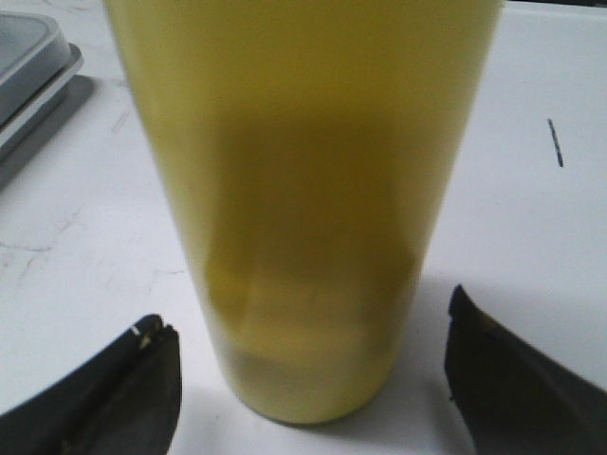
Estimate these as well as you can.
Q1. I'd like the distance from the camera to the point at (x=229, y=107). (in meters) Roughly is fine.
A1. about 0.06 meters

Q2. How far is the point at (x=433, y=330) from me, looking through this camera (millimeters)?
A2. about 166 millimeters

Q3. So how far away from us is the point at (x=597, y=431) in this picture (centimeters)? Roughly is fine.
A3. about 6 centimeters

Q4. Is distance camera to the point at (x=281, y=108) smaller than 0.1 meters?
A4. yes

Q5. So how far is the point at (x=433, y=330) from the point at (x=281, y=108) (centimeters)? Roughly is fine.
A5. about 13 centimeters

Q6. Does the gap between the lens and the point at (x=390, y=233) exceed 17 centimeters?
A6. no

